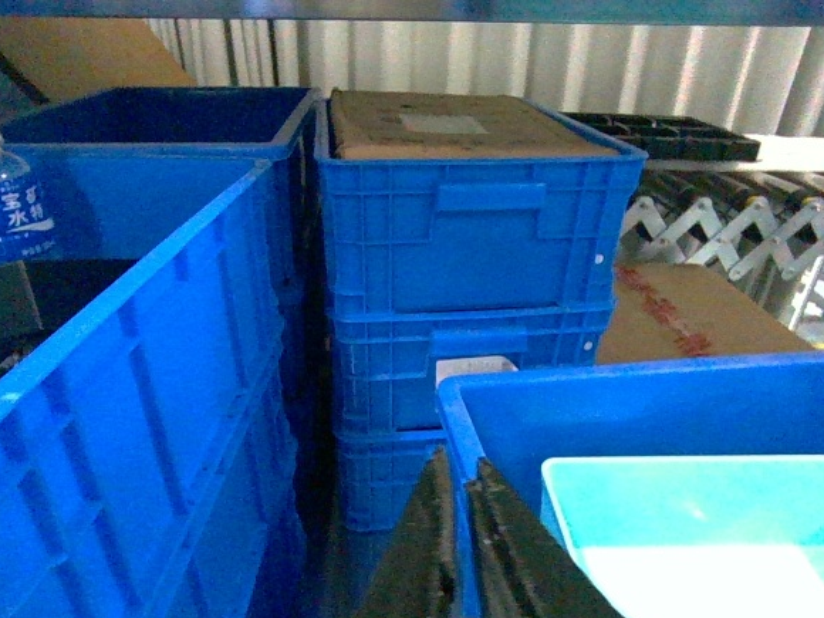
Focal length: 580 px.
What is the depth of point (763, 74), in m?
1.528
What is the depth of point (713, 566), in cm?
49.7
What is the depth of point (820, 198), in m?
1.073
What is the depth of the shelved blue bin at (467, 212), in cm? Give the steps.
True size ≈ 30.1 cm
Opposite edges: (324, 210), (622, 216)
Size in the image = √((622 − 324)² + (216 − 210)²) = 298 px
Depth = focal length × true size / size in the image = 580 × 30.1 / 298 = 58.6 cm
